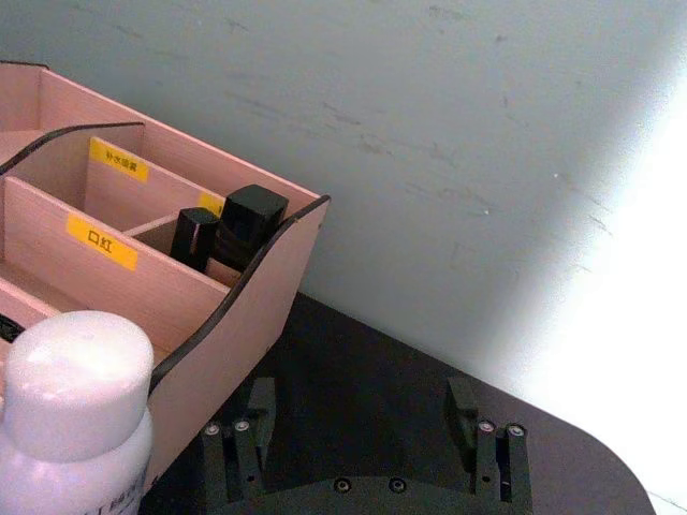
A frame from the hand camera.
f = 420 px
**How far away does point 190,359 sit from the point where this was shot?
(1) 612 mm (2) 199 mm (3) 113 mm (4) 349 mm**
(2) 199 mm

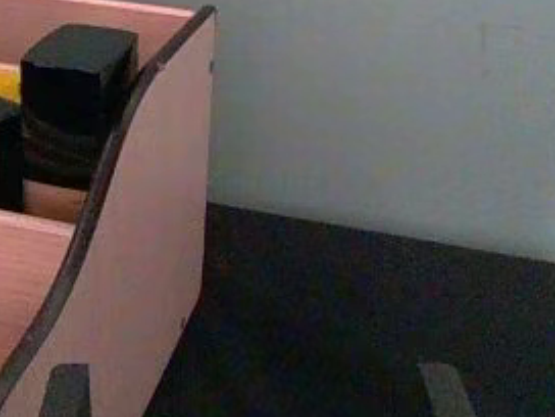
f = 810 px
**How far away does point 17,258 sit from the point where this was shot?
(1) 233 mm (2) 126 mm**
(1) 233 mm

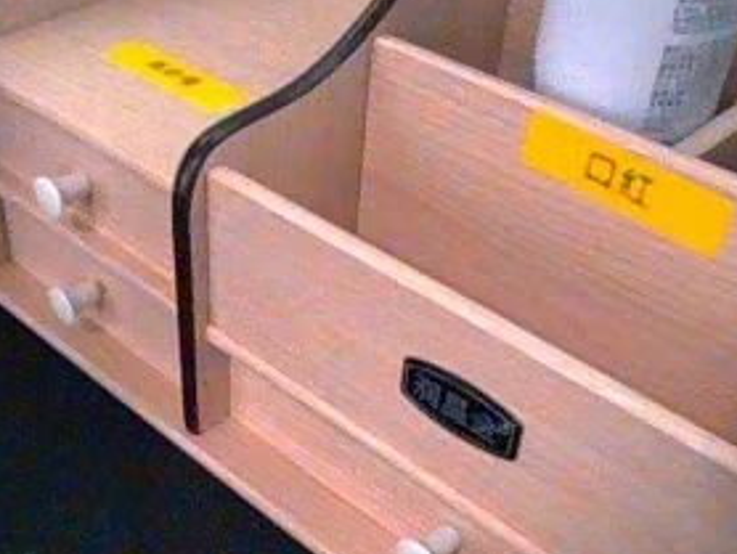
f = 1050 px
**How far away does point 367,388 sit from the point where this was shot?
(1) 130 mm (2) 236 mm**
(2) 236 mm

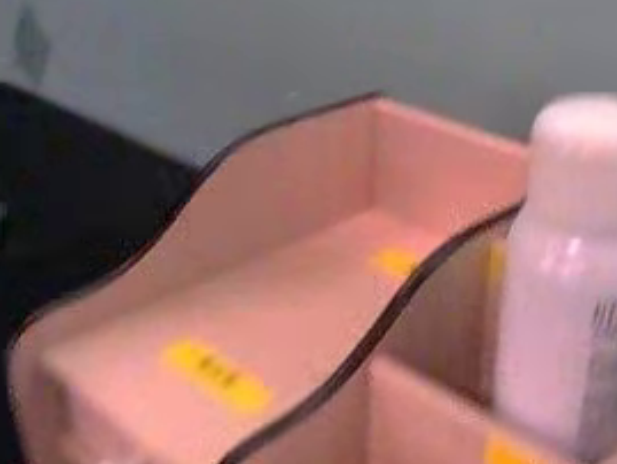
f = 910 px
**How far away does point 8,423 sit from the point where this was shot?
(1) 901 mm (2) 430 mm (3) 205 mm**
(2) 430 mm

